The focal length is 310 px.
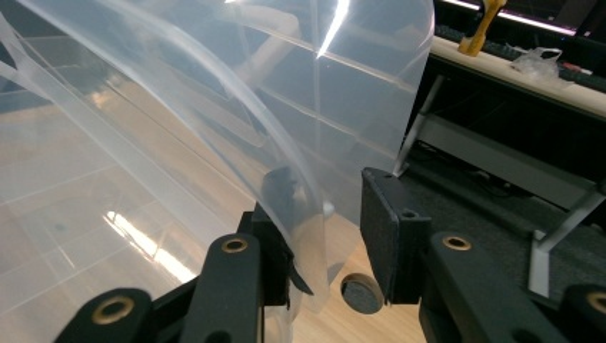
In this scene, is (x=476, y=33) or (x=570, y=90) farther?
(x=476, y=33)

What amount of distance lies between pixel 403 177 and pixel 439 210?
0.26 meters

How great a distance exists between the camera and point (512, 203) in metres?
1.68

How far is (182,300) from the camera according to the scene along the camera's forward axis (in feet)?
0.22

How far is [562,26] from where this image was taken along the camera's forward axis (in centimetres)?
106.0

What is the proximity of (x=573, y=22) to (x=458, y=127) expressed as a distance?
537 millimetres

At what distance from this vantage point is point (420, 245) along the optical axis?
76 mm

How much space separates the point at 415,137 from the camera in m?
1.54

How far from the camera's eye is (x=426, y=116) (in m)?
1.48

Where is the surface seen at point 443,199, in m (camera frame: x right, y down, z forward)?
(0.729, 0.145, 1.599)

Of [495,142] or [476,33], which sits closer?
[476,33]

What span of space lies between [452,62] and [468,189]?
1.05 metres

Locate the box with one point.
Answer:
(236, 129)

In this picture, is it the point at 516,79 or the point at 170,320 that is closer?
the point at 170,320

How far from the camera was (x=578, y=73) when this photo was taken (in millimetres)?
1012

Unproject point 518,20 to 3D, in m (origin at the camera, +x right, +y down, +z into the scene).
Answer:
(0.776, -0.542, 1.109)

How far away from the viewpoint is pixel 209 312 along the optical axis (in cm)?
5.2

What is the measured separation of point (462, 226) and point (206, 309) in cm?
161.2
